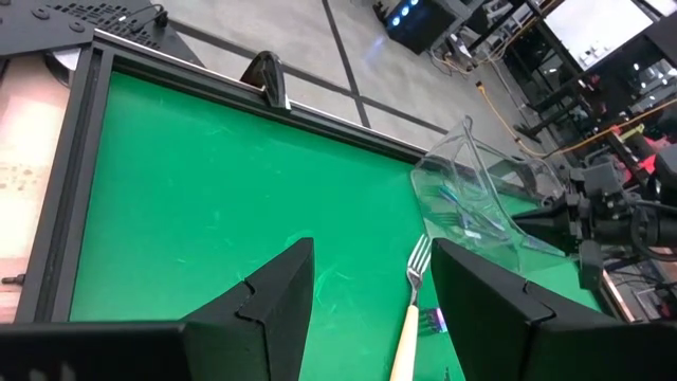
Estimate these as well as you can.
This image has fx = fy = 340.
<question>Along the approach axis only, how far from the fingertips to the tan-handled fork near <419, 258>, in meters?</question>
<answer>0.245 meters.</answer>
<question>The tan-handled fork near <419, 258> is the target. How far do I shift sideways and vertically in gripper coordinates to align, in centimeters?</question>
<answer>7.7 centimeters to the right / 14.7 centimeters down.</answer>
